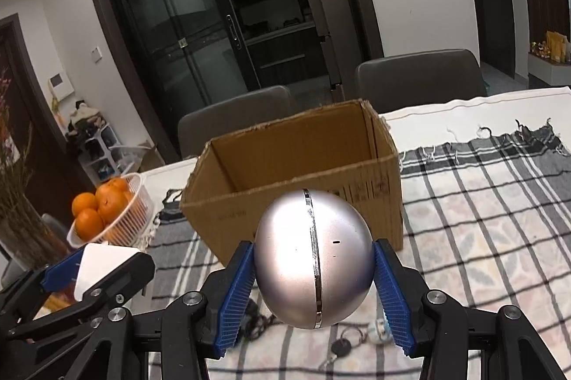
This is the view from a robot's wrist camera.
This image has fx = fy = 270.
The nearer to the camera, of the silver metal ball and the checked cloth, is the silver metal ball.
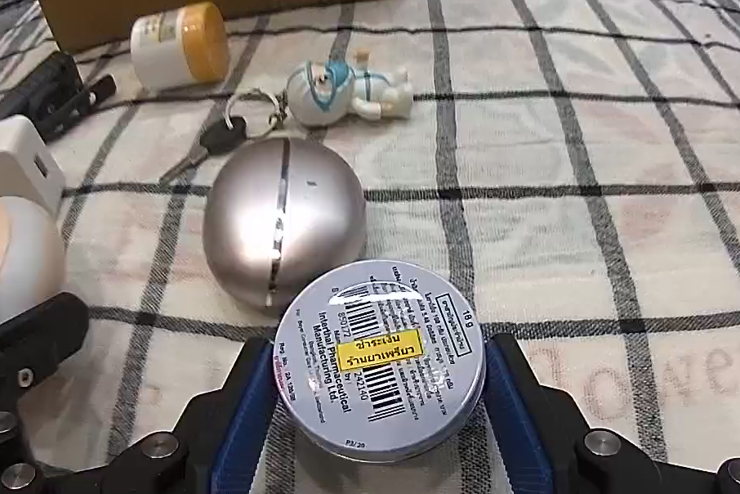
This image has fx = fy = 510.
The nearer to the camera, of the round tin located at x=381, y=347 and the checked cloth located at x=662, y=181, is the round tin.
